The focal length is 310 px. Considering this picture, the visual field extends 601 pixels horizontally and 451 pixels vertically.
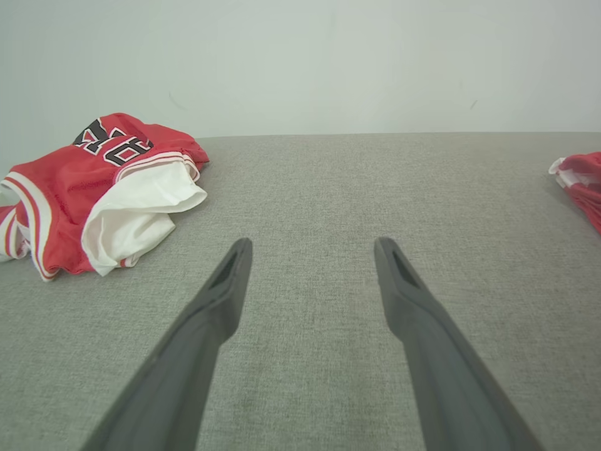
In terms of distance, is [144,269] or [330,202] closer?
[144,269]

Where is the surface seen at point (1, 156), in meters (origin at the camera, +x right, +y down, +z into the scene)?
(-0.717, -0.166, 0.726)

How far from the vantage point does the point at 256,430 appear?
0.15 metres

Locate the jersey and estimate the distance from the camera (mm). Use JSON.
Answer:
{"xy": [96, 187], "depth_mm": 279}

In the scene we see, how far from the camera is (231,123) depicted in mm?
635

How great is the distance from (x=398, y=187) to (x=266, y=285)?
0.16 meters

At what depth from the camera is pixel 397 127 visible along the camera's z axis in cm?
60.4

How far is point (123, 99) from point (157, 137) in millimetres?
395

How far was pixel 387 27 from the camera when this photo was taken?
52.2 cm

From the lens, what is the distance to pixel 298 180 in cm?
31.7

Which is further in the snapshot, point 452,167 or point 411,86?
point 411,86

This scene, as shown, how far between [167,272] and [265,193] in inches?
4.62

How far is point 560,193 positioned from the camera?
26.2 cm

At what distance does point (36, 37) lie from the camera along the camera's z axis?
23.01 inches

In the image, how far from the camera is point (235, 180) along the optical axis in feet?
1.09

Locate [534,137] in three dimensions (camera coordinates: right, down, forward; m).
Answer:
(0.306, -0.116, 0.382)

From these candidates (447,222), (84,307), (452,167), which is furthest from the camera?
(452,167)

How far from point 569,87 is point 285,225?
2.076 ft
